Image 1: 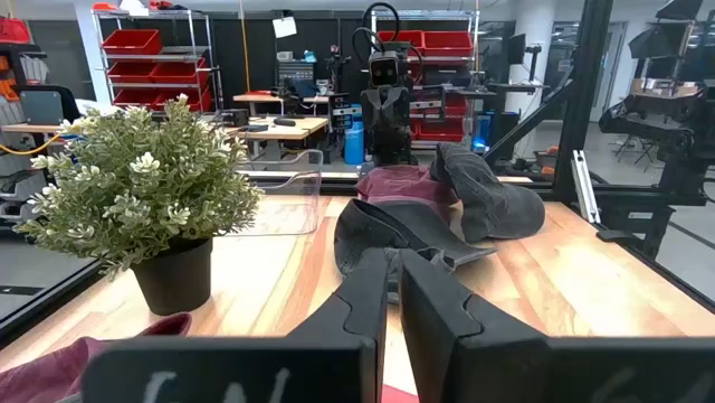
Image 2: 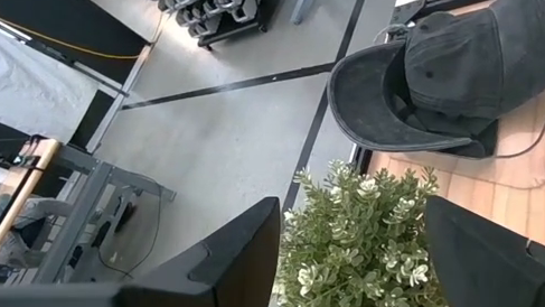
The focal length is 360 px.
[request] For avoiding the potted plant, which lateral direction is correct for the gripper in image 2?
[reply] left
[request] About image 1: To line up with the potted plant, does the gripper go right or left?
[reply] left
